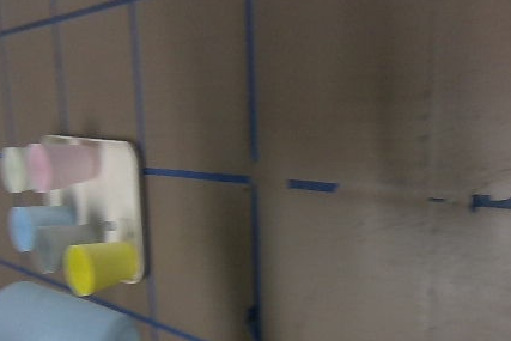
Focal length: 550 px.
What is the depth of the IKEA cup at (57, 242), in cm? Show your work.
True size ≈ 9.6 cm
Edges: (34, 259), (81, 225)
Size in pixels = sqrt((81 - 34)^2 + (259 - 225)^2) = 58 px
Depth = focal length * true size / size in pixels = 550 * 9.6 / 58 = 91.0 cm
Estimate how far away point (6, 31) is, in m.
1.041
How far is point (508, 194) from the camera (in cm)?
46.2
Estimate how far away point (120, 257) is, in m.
0.829
